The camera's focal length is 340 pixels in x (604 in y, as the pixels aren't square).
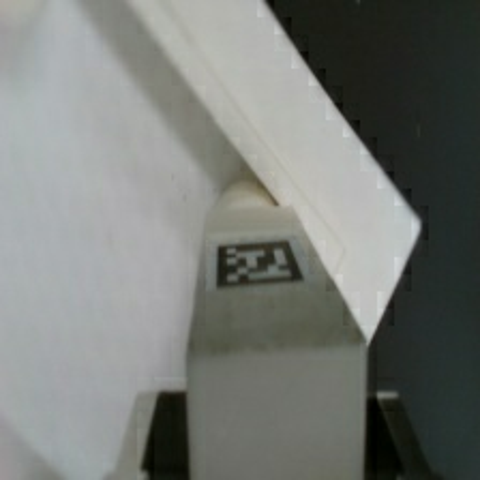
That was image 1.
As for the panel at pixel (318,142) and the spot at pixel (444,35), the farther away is the spot at pixel (444,35).
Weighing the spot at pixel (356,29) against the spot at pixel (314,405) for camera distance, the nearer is the spot at pixel (314,405).
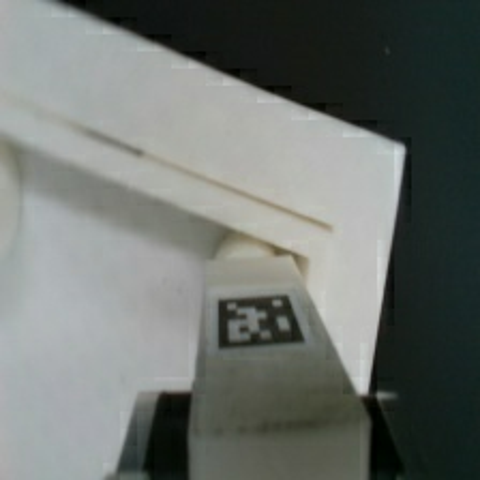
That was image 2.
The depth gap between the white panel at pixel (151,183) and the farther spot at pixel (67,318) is 34 mm.
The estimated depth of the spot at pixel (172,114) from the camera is 112 mm.
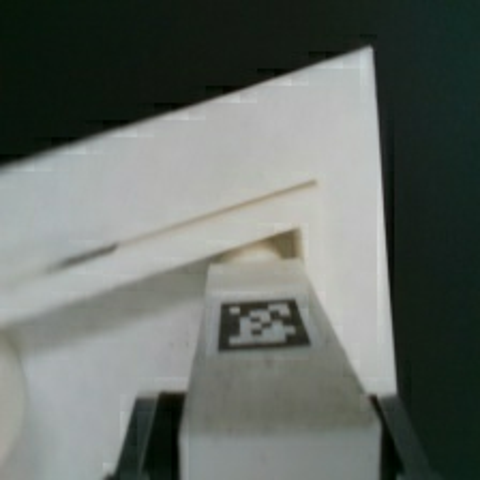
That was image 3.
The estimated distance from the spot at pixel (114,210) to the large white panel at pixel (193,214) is 26 mm.
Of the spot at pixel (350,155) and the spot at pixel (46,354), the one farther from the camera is the spot at pixel (46,354).
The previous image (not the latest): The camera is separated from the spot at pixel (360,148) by 113 mm.
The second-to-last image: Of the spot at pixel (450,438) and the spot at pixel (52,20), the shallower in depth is the spot at pixel (52,20).
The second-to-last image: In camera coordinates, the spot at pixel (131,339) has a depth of 149 mm.
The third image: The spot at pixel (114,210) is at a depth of 110 mm.
